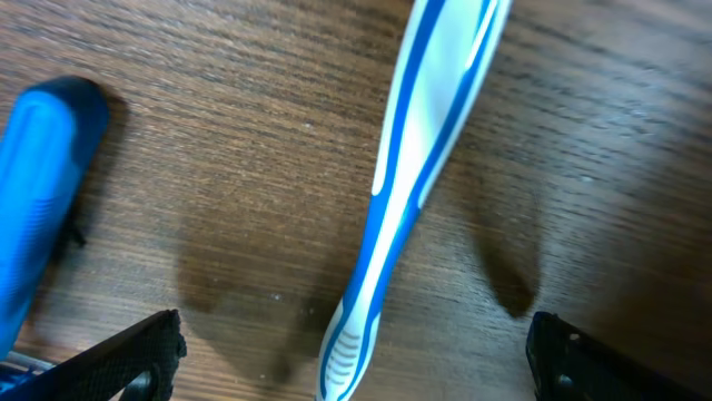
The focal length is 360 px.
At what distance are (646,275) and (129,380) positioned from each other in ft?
0.408

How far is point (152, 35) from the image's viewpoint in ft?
0.200

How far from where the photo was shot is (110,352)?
0.228ft

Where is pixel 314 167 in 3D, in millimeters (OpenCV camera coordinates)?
(-9, -7, 75)

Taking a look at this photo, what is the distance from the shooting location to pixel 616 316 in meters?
0.101

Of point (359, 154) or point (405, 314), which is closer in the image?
point (359, 154)

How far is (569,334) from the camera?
0.256 feet

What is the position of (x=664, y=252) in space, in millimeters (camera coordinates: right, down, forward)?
(75, 12, 87)

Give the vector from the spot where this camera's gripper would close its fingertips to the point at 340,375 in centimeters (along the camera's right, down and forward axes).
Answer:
(-0.3, 1.3, 0.2)

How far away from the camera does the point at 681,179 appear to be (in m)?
0.076

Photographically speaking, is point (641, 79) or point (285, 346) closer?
point (641, 79)

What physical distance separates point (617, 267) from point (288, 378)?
0.103 metres

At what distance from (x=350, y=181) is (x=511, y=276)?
0.164 ft

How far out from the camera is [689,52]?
6.2 centimetres

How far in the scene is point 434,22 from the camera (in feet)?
0.186

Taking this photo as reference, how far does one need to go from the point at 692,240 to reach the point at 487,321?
0.172 feet

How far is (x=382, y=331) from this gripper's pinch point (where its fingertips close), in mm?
15

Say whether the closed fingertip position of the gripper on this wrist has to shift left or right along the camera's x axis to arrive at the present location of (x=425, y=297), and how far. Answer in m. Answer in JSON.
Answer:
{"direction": "right", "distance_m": 0.020}

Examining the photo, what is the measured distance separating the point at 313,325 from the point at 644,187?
3.49 inches

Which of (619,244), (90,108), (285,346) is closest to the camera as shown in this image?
(90,108)

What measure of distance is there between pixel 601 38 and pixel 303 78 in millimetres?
52

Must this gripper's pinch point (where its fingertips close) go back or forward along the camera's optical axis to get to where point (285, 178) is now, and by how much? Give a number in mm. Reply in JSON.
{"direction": "back", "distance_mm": 18}

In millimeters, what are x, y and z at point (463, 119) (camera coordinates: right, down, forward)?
(20, -15, 67)

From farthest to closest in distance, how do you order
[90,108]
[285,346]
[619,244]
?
[285,346], [619,244], [90,108]

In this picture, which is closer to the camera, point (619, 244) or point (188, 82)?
point (188, 82)

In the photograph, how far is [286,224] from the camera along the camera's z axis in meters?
0.084

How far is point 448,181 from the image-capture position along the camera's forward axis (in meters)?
0.077
